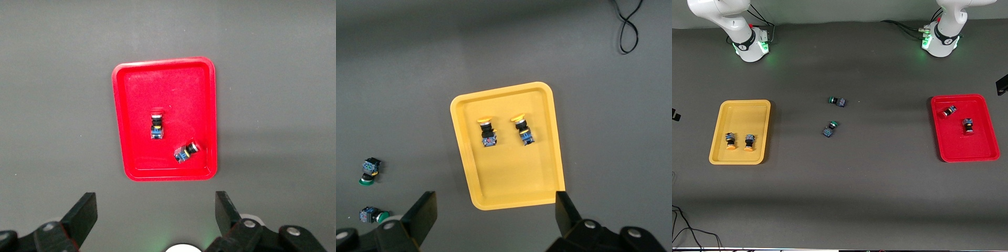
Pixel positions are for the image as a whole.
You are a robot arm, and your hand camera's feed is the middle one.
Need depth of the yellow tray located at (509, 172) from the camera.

It's roughly 58.4 centimeters from the lens.

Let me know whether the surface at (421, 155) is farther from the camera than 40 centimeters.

Yes.

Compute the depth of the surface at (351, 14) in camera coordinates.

Somewhere near 53.5 centimeters.

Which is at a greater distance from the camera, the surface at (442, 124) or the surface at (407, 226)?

The surface at (442, 124), it's more distant.

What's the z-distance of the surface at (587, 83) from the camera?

It's about 51.2 centimeters away.

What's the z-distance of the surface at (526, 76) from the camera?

Maybe 52.3 centimeters.

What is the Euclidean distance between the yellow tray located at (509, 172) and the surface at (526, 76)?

They're about 27.3 centimeters apart.

